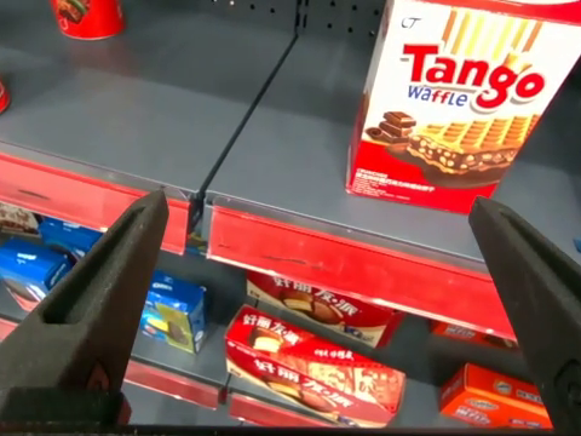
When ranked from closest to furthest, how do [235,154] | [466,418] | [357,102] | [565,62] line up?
[565,62]
[235,154]
[357,102]
[466,418]

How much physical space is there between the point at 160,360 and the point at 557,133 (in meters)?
0.60

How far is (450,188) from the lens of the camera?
28.1cm

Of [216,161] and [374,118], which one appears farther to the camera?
[216,161]

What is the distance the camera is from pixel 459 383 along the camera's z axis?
21.53 inches

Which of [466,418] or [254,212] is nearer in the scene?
[254,212]

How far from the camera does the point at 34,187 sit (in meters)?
0.31

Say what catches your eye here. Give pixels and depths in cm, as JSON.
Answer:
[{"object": "red lip", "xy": [345, 260], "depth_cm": 27.9}, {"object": "wafer box", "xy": [464, 103], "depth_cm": 23.3}]

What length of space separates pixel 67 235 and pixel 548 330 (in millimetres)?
667

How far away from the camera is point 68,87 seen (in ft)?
1.21

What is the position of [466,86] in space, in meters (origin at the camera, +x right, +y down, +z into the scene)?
(0.101, -0.075, 0.226)

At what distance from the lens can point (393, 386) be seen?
501 mm

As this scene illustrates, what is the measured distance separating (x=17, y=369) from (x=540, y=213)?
34.0cm

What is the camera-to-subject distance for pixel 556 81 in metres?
0.21

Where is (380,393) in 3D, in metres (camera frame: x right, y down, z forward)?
(0.113, 0.220, 0.498)

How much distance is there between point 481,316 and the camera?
27.2 cm

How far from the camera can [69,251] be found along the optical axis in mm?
605

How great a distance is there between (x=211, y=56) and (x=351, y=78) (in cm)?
15.3
